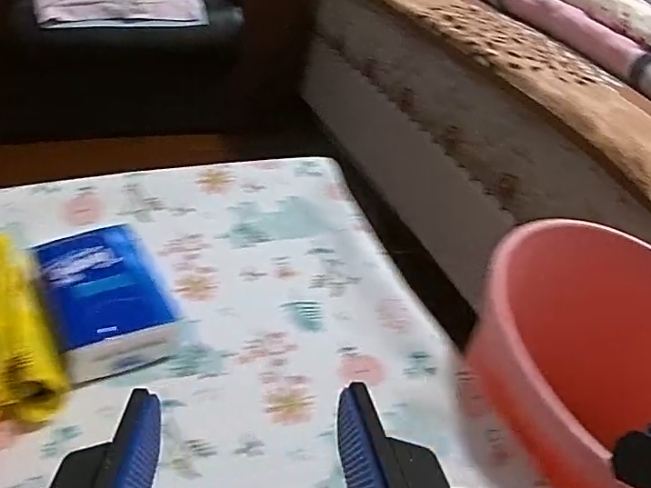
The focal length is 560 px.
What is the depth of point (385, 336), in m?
0.28
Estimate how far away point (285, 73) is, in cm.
135.0
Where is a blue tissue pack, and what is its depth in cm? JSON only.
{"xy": [115, 301], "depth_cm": 24.4}
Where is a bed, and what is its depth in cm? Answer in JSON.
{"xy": [611, 69], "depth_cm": 78.3}
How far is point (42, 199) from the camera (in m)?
0.32
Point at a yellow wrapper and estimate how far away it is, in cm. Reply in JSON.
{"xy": [15, 333], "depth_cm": 22.4}
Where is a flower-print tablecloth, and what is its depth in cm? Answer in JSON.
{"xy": [247, 242], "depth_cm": 32.9}
